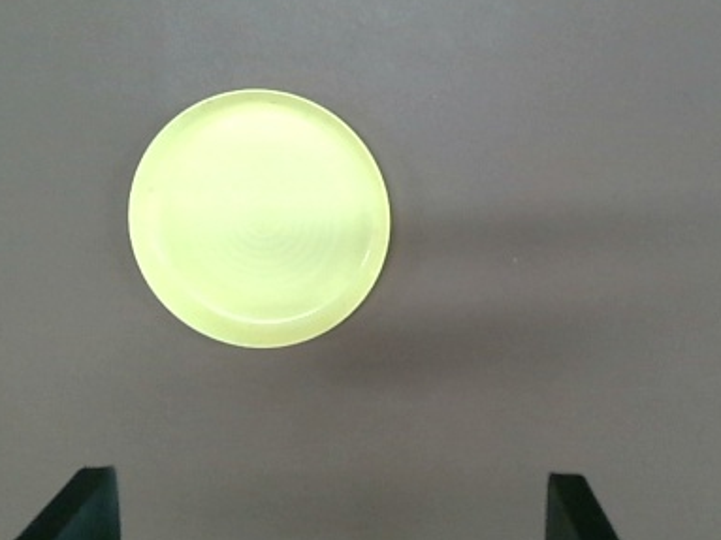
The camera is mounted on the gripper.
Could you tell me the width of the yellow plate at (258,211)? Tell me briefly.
In reality, the yellow plate at (258,211) is 18.8 centimetres wide.
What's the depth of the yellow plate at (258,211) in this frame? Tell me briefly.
The estimated depth of the yellow plate at (258,211) from the camera is 53.5 centimetres.
